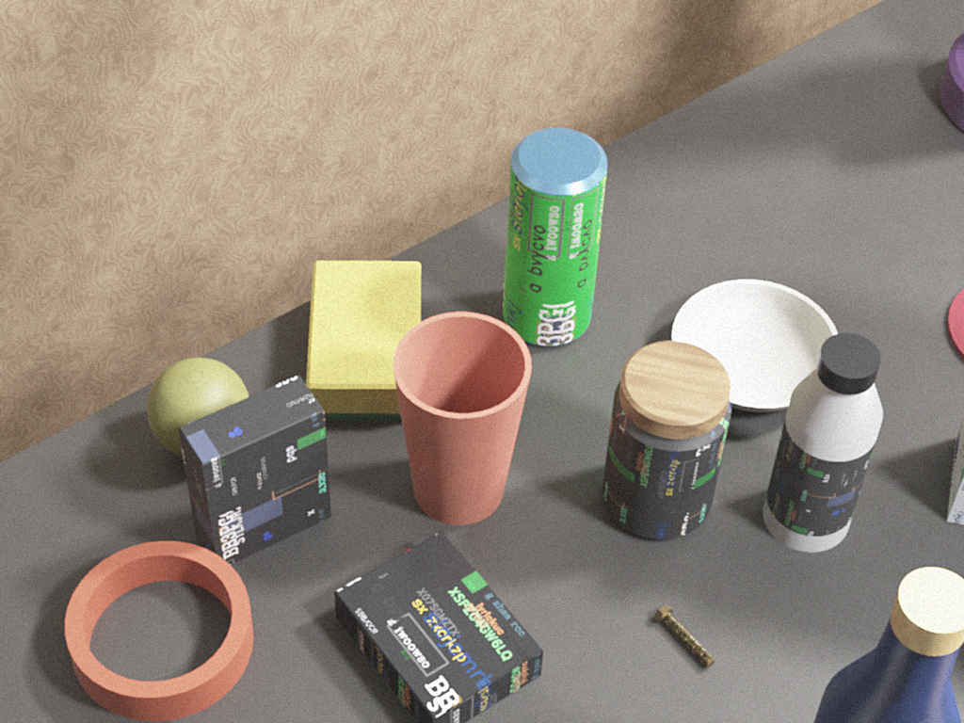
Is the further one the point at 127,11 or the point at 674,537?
the point at 127,11

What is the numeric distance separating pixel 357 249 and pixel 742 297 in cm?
56.3

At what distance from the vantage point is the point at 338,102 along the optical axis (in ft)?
4.79

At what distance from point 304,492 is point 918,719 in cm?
36.6

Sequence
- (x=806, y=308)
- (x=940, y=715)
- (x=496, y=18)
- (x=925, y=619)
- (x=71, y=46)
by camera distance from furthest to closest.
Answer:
1. (x=496, y=18)
2. (x=71, y=46)
3. (x=806, y=308)
4. (x=940, y=715)
5. (x=925, y=619)

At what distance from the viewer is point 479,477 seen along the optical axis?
97.7 centimetres

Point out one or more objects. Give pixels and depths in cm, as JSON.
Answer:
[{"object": "can", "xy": [553, 234], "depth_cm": 102.2}, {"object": "bottle", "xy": [826, 446], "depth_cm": 93.9}]

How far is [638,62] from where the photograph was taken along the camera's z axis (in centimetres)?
168.5

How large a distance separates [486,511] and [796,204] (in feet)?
1.05

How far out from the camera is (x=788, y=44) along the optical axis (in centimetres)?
182.8

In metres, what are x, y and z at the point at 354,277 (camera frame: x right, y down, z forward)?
(-0.075, -0.050, 1.088)

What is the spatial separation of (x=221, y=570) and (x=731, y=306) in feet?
1.15

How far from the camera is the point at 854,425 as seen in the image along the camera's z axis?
0.93 meters

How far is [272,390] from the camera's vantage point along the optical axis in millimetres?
950

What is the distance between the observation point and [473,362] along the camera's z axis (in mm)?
992

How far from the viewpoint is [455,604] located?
0.95 metres

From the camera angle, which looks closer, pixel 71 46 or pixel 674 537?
pixel 674 537

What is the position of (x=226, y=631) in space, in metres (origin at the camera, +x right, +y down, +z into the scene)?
(-0.134, 0.141, 0.967)
